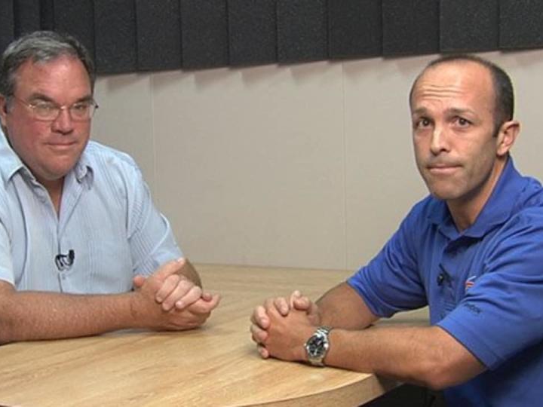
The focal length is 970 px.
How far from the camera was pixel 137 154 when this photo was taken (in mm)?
4012

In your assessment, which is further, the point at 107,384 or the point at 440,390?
the point at 440,390

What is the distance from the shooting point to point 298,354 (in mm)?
1864

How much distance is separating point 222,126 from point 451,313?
7.00 feet

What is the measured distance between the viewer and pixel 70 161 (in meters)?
2.34

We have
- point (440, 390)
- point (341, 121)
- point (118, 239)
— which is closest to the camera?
point (440, 390)

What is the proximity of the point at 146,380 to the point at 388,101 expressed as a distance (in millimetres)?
1908

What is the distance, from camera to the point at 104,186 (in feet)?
8.13

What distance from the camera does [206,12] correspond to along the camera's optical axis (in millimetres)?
3765

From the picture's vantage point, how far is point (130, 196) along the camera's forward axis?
2.51 metres

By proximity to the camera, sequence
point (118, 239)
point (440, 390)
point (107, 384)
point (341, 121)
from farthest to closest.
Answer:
point (341, 121), point (118, 239), point (440, 390), point (107, 384)

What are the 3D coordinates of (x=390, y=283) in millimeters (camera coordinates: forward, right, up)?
(2219, 271, -183)

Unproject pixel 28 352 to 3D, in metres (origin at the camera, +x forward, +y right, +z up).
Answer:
(1.98, -0.50, -0.31)

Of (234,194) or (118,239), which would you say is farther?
(234,194)

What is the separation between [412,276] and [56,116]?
92cm

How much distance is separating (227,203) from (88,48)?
896 mm

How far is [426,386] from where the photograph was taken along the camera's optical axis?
1.77 meters

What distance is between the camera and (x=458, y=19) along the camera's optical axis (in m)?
3.22

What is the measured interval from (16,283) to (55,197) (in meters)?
0.25

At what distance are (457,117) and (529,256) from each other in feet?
1.08

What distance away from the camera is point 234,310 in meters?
2.42

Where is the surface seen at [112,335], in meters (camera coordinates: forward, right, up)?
(2.11, -0.35, -0.29)

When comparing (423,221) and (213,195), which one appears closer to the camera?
(423,221)
